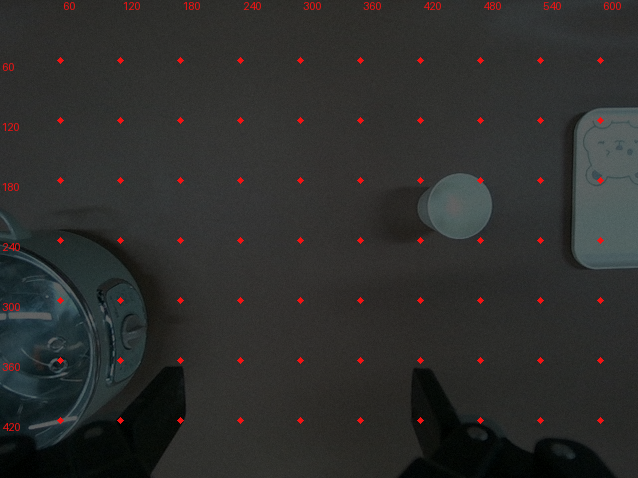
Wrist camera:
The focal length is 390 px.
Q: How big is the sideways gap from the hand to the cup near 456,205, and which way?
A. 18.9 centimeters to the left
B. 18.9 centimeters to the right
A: B
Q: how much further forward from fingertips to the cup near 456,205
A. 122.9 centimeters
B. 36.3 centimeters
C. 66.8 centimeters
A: B
